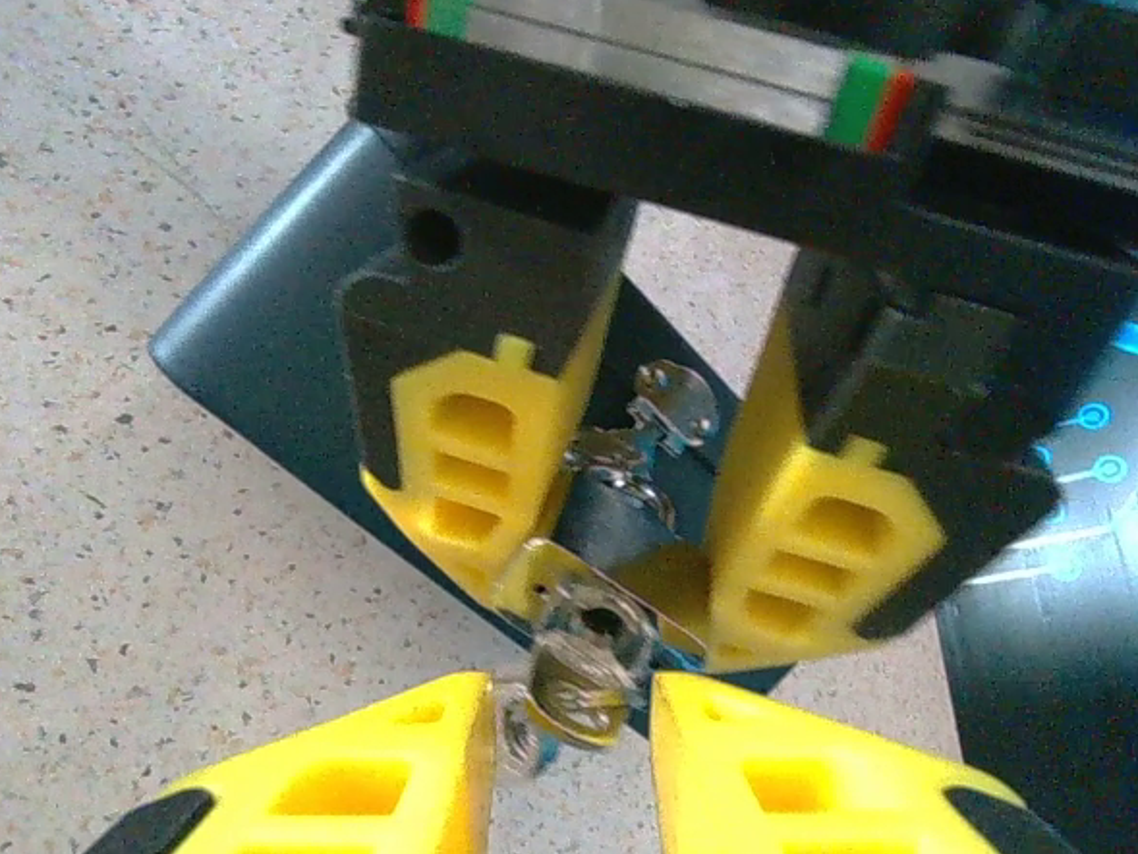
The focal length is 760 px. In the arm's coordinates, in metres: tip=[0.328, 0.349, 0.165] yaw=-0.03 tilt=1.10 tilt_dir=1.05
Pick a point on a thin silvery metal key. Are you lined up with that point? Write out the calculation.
Thin silvery metal key: pixel (559, 692)
Where the gripper would land if it went straight down: (530, 714)
Error right in the image ≈ 0.005 m
Error up in the image ≈ 0.003 m
Image right, in the arm's axes = (cos(yaw), sin(yaw)) = (cos(-0.03), sin(-0.03)) = (1.000, -0.030)
Image up, in the arm's axes = (-sin(yaw), cos(yaw)) = (0.030, 1.000)
Move = error right * image right + error up * image up = 0.005 * (1.000, -0.030) + 0.003 * (0.030, 1.000) = (0.005, 0.003) m
Goal = tip + move = (0.328, 0.349) + (0.005, 0.003) = (0.333, 0.352) m
Length of the move = sqrt(0.005^2 + 0.003^2) = 0.006 m
Lined up (within 0.02 m)? 0.006 < 0.02, so yes
